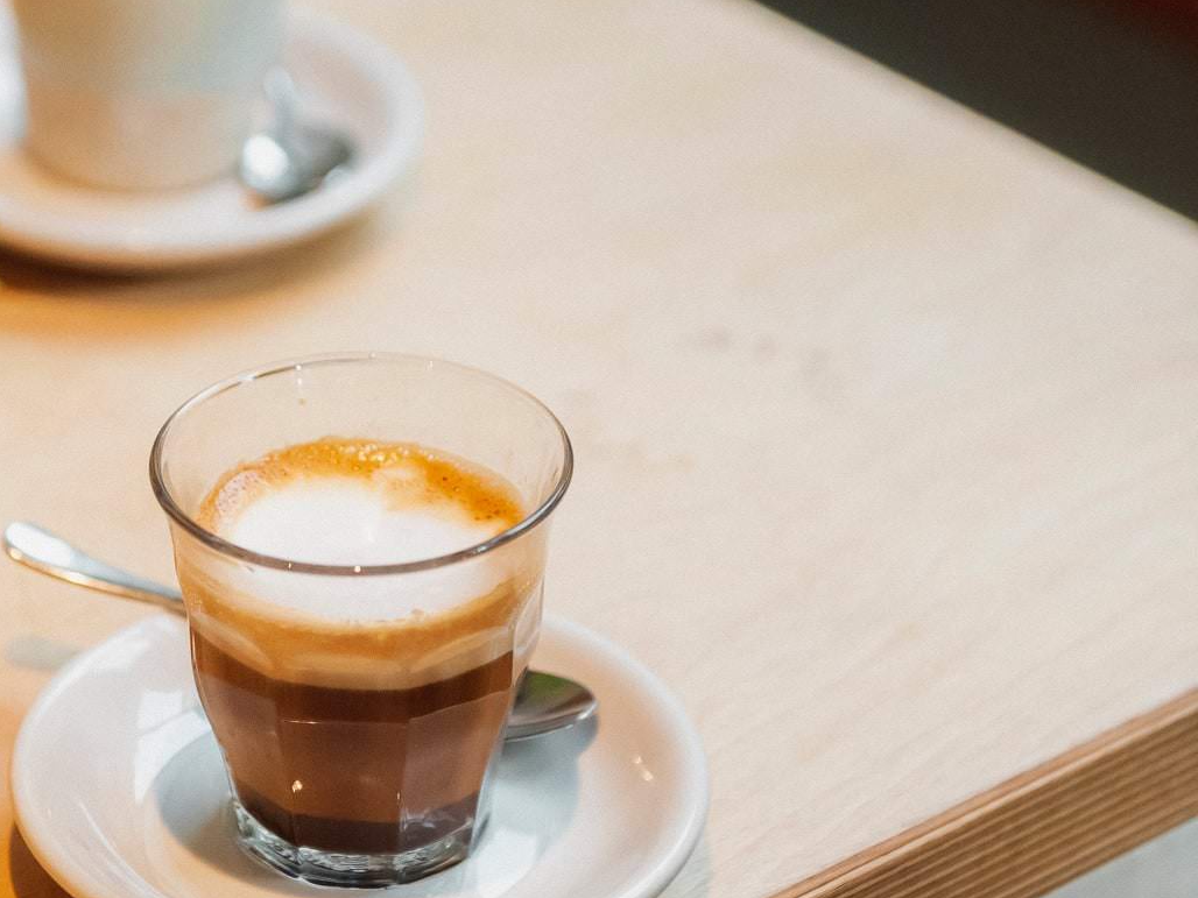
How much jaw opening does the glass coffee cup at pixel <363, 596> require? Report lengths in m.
0.060
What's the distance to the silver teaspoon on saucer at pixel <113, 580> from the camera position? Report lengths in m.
0.655
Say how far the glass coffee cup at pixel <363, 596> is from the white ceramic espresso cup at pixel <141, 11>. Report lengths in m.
0.243
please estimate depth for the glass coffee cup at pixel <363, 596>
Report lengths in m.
0.586
